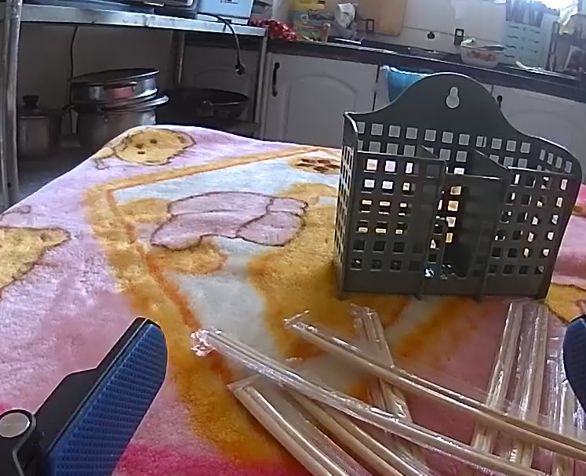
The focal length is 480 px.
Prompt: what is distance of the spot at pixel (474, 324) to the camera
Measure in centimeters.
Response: It's roughly 32.0 cm from the lens.

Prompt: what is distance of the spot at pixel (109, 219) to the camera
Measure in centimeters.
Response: It's roughly 43.9 cm from the lens.

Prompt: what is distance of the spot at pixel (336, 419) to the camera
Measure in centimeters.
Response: It's roughly 22.5 cm from the lens.

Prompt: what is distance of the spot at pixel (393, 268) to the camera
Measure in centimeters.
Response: It's roughly 34.7 cm from the lens.

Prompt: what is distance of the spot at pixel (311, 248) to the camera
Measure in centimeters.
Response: It's roughly 42.1 cm from the lens.

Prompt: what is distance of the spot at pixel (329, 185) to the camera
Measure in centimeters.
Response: It's roughly 59.8 cm from the lens.

